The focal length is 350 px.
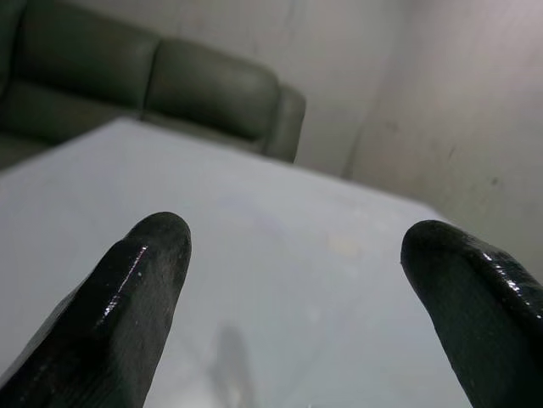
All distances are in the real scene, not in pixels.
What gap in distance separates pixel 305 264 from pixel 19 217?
266 mm

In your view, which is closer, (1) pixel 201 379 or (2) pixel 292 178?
(1) pixel 201 379

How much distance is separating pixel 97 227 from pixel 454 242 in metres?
0.303

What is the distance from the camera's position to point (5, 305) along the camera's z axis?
0.194 m

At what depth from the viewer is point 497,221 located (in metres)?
0.914

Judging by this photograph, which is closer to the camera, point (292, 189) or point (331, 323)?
point (331, 323)

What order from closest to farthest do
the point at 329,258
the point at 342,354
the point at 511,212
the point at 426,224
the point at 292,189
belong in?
1. the point at 426,224
2. the point at 342,354
3. the point at 329,258
4. the point at 292,189
5. the point at 511,212

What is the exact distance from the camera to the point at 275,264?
13.80 inches

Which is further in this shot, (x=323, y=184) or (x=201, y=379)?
(x=323, y=184)

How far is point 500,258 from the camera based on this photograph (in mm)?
71

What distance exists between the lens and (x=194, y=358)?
0.670 ft

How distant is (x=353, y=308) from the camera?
31.8cm

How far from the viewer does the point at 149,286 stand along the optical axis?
71 millimetres

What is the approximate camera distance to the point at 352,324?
0.293 m

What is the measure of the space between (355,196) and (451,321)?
0.677 meters

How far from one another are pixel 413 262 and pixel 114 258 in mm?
76

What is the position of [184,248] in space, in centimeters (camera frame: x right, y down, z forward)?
(-2.5, 1.3, 9.4)

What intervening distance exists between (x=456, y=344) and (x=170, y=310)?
69mm

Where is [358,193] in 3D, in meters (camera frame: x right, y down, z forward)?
(0.183, -0.017, 0.772)

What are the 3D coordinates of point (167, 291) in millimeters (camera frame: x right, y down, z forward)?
(-26, 22, 83)

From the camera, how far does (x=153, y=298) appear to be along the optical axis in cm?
7.3

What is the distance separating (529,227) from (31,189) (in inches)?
38.93

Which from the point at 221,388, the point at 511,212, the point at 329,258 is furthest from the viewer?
the point at 511,212
